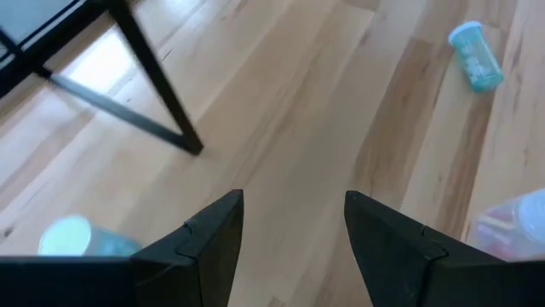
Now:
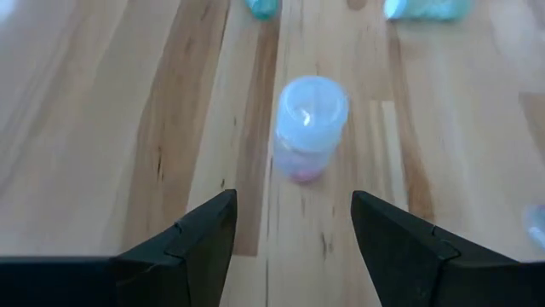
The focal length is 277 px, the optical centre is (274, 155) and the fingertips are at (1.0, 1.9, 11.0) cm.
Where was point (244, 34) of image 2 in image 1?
[456, 103]
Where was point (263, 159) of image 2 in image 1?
[461, 222]
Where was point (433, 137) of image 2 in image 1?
out of view
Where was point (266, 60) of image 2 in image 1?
[476, 131]
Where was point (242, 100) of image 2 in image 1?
[448, 161]
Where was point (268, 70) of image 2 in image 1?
[476, 141]
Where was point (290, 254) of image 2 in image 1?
out of view
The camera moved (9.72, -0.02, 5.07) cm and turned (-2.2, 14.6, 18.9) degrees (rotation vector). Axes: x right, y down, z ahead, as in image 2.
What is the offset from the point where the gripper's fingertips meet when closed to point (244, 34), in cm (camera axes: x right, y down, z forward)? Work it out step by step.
Same point in image 1: (456, 103)
Lens distortion: small
Corrected for the turn = (456, 103) rotated by (2.2, -14.6, -18.9) degrees = (346, 59)
Disparity in x = 346 - 244 = 102 px
Pixels from centre = 346 - 274 = 72 px
Depth = (focal length × move right - pixels from centre × move ahead) / disparity = (277 × 9.72 - 72 × 5.07) / 102 = (2692.44 - 365.04) / 102 = 2327.4 / 102 = 22.8 cm
Right of the camera = (x - centre x) × depth / focal length = (244 - 274) × 22.8 / 277 = -2.5 cm
Down from the camera = (y - centre y) × depth / focal length = (34 - 155) × 22.8 / 277 = -10.0 cm
From the fingertips = (right, down, depth) - fingertips = (-2.5, -10.0, 22.8) - (1.0, 1.9, 11.0) = (-3.5, -11.9, 11.8) cm
Between the fingers? no
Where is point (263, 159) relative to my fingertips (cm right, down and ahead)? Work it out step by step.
Same point in image 1: (461, 222)
Lens distortion: small
Corrected for the turn = (461, 222) rotated by (2.2, -14.6, -18.9) degrees = (380, 158)
Disparity in x = 380 - 263 = 117 px
Pixels from centre = 380 - 274 = 106 px
Depth = (focal length × move right - pixels from centre × move ahead) / disparity = (277 × 9.72 - 106 × 5.07) / 117 = (2692.44 - 537.42) / 117 = 2155.02 / 117 = 18.4 cm
Right of the camera = (x - centre x) × depth / focal length = (263 - 274) × 18.4 / 277 = -0.7 cm
Down from the camera = (y - centre y) × depth / focal length = (159 - 155) × 18.4 / 277 = 0.3 cm
From the fingertips = (right, down, depth) - fingertips = (-0.7, 0.3, 18.4) - (1.0, 1.9, 11.0) = (-1.7, -1.6, 7.4) cm
Between the fingers? no
